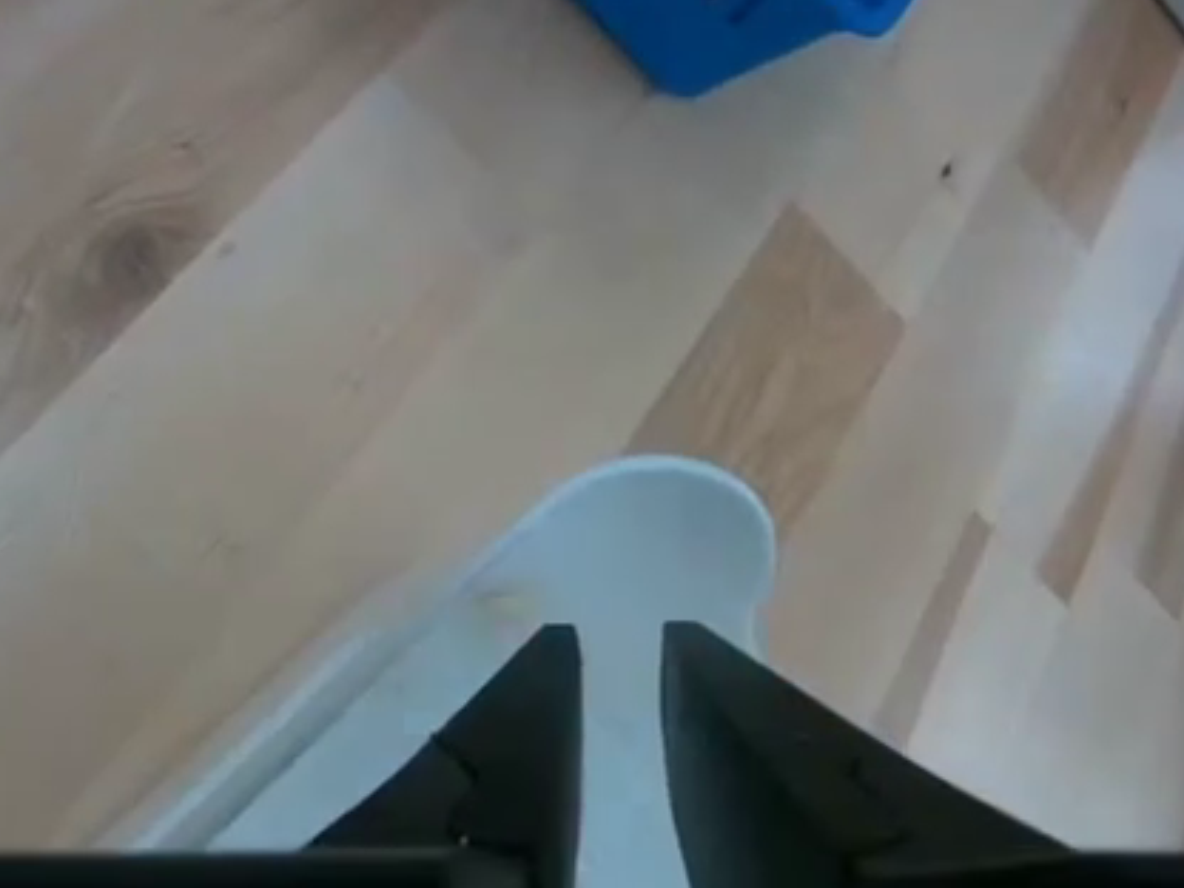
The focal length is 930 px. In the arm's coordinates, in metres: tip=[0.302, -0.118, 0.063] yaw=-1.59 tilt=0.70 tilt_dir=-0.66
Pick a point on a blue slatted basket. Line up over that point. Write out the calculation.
Blue slatted basket: at (701, 29)
Going straight down, the gripper lands at: (427, 672)
Gap right in the image ≈ 0.044 m
Gap up in the image ≈ 0.130 m
Image right, in the arm's axes = (cos(yaw), sin(yaw)) = (cos(-1.59), sin(-1.59)) = (-0.019, -1.000)
Image up, in the arm's axes = (-sin(yaw), cos(yaw)) = (1.000, -0.019)
Move = gap right · image right + gap up · image up = 0.044 · (-0.019, -1.000) + 0.130 · (1.000, -0.019) = (0.129, -0.046) m
Goal = tip + move = (0.302, -0.118) + (0.129, -0.046) = (0.431, -0.164) m
Distance to move = √(0.129² + (-0.046)²) = 0.137 m
Lined up to begin with (within 0.02 m)? 0.137 ≥ 0.02, so no
